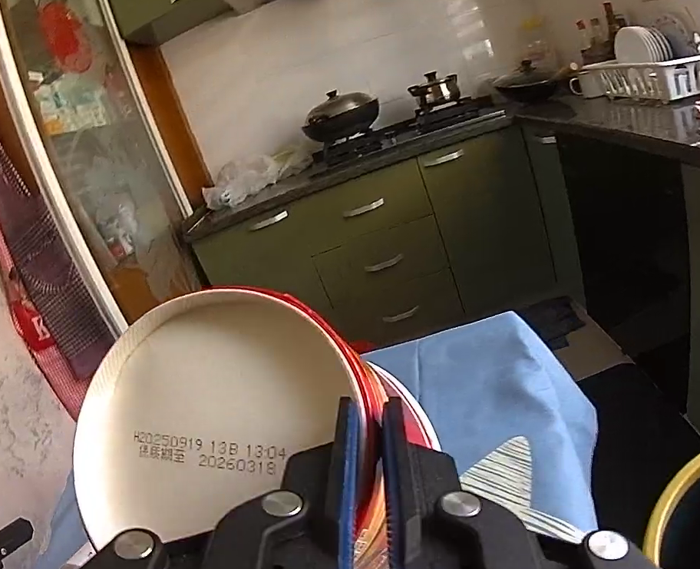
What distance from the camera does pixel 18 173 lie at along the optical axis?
3.367 feet

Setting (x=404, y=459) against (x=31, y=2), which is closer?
(x=404, y=459)

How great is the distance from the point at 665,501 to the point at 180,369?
0.378m

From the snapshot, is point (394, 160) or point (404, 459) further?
point (394, 160)

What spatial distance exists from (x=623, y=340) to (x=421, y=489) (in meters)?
1.447

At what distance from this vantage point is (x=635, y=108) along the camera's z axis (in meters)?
1.010

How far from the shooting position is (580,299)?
1.532m

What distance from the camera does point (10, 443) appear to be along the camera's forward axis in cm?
92.4

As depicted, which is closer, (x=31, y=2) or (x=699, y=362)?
(x=699, y=362)

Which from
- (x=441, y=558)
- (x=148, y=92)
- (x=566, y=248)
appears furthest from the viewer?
(x=148, y=92)

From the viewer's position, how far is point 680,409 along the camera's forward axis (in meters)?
0.971

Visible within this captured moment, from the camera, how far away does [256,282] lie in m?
1.723

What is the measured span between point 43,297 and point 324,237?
37.84 inches

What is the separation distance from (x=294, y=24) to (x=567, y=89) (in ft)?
3.859

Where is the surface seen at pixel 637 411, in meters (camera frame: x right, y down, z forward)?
(0.793, 0.350, 1.096)

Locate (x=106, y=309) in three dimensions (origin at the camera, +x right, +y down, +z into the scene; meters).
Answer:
(-0.616, 0.059, 1.078)

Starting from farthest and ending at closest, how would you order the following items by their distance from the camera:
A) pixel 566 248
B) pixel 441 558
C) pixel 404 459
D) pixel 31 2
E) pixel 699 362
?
pixel 566 248
pixel 31 2
pixel 699 362
pixel 404 459
pixel 441 558

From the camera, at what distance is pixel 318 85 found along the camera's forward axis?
6.360 ft

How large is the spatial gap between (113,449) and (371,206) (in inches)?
60.29

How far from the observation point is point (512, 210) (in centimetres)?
161.4

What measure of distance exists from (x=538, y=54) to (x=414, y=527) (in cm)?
211.6

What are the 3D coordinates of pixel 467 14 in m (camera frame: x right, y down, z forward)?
(0.512, -1.210, 1.819)

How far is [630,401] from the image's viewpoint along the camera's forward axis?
1.144 m
